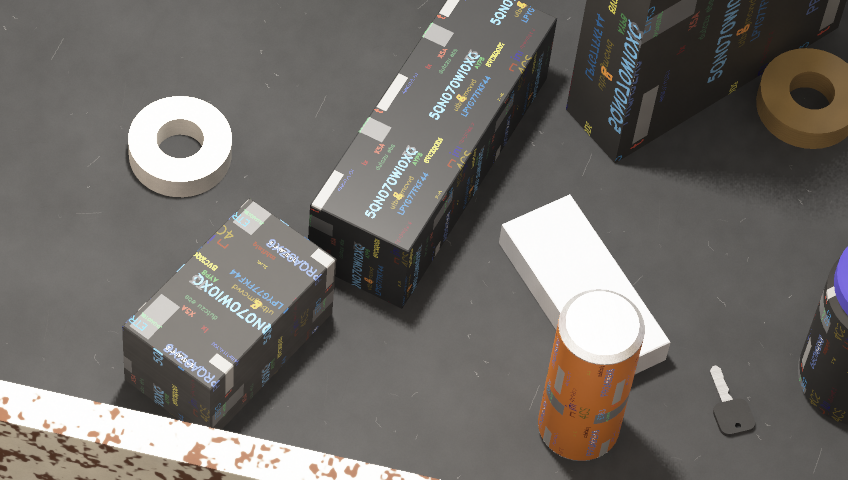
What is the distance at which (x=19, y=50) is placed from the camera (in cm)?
199.9

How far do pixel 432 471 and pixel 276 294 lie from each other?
152mm

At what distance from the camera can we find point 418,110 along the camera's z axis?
6.254ft

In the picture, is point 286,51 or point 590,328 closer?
point 590,328

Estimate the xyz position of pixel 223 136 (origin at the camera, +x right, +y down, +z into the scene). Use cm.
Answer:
(-13.5, -7.0, 195.0)

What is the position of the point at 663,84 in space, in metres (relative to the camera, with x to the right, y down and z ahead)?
(0.160, -0.104, 1.934)

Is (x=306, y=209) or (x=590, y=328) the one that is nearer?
(x=590, y=328)

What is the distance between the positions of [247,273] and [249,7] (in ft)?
0.887

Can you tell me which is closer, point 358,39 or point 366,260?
point 366,260

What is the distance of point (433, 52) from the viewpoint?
6.339ft

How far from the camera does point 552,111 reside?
2.002m

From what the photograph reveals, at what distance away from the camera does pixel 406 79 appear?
1.919 m

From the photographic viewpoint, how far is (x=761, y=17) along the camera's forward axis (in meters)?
1.955

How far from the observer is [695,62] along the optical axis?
1940 mm

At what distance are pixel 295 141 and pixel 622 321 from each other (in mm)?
322

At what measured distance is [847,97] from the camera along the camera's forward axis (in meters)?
2.001

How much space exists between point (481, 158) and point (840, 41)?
29.7 cm
